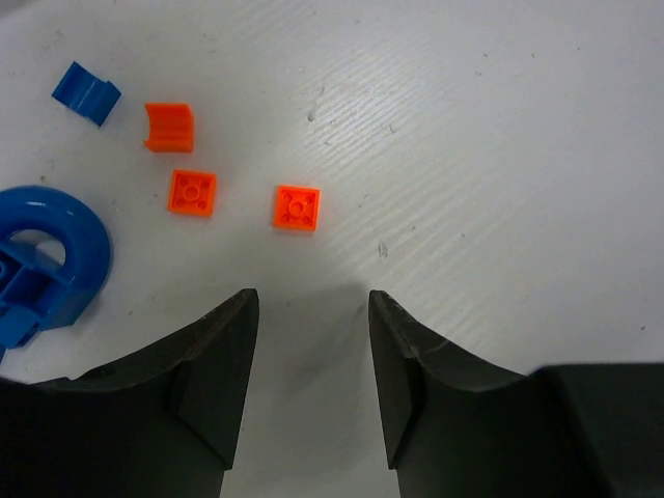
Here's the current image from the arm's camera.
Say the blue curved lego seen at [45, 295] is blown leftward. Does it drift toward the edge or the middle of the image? the edge
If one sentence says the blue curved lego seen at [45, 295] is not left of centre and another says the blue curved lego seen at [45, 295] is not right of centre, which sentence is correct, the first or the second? the second
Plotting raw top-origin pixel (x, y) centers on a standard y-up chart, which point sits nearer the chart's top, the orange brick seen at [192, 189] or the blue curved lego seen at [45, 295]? the blue curved lego
